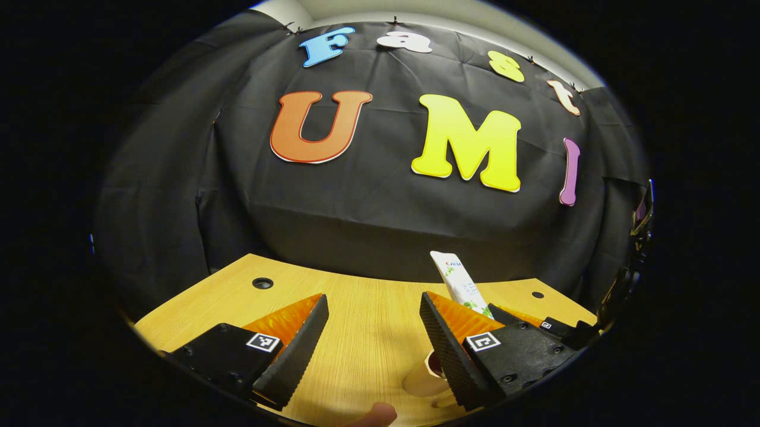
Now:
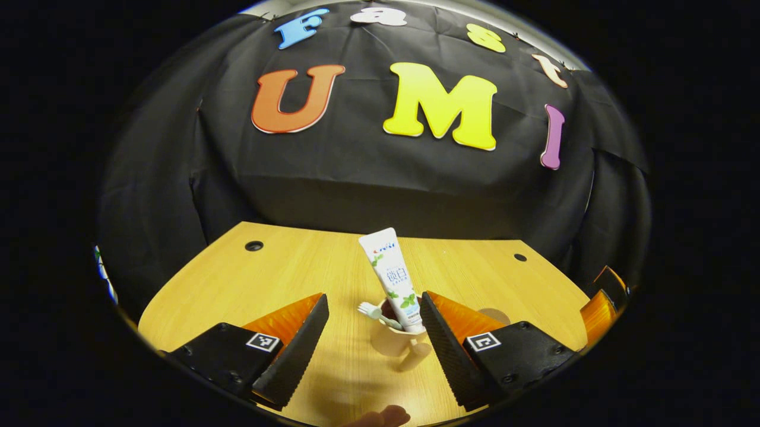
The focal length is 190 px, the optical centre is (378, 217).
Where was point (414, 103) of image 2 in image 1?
[443, 141]
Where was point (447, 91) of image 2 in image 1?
[476, 128]
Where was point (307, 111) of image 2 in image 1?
[331, 141]
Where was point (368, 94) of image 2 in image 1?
[396, 128]
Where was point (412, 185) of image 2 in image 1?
[439, 229]
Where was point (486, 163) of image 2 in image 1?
[511, 205]
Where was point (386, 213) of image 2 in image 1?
[409, 259]
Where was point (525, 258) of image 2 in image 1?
[542, 295]
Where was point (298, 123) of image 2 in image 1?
[321, 153]
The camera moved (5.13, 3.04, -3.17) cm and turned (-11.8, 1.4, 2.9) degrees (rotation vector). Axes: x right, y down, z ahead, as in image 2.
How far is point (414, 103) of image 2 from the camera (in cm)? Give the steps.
In image 1: (443, 141)
Lens distortion: too large to triangulate
Estimated depth ≈ 43.8 cm
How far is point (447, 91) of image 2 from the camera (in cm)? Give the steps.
In image 1: (476, 128)
Lens distortion: too large to triangulate
Estimated depth ≈ 41.9 cm
